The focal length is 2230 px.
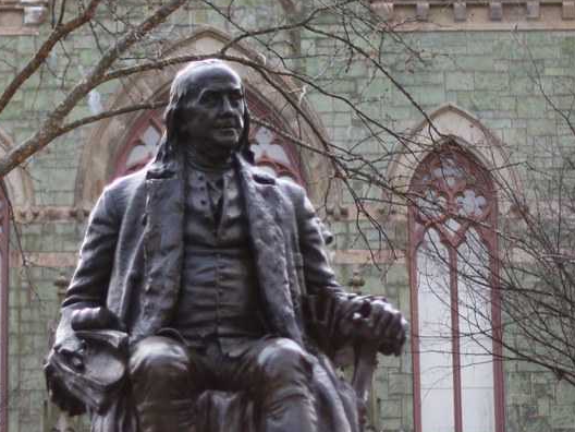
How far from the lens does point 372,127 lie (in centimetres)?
2425

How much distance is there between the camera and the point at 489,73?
2416cm

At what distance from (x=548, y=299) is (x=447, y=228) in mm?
1730

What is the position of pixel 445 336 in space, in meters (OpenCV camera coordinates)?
(1.52, 1.16, 21.46)

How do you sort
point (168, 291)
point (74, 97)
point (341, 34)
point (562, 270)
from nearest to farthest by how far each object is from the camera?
point (168, 291) → point (74, 97) → point (562, 270) → point (341, 34)

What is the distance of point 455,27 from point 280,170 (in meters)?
2.49

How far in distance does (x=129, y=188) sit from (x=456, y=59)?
51.4ft

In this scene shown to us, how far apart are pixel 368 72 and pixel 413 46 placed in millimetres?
627

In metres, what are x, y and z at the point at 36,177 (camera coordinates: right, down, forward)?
(-2.63, -0.41, 23.32)

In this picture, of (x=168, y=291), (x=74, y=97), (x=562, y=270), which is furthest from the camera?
(x=562, y=270)

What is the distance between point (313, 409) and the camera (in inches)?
309

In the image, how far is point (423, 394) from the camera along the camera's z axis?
23661 millimetres

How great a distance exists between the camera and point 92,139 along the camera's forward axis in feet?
77.3

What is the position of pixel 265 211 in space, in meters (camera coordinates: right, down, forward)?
(-0.09, -0.02, 8.53)

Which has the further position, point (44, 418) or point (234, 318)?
point (44, 418)

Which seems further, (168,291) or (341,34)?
(341,34)

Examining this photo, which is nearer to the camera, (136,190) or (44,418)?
(136,190)

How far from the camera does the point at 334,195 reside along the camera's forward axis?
2382 cm

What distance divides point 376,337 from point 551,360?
42.3 feet

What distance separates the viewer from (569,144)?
23780 millimetres

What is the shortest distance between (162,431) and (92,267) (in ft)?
3.37

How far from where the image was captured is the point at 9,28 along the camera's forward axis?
78.4 feet

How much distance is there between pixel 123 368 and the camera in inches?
319
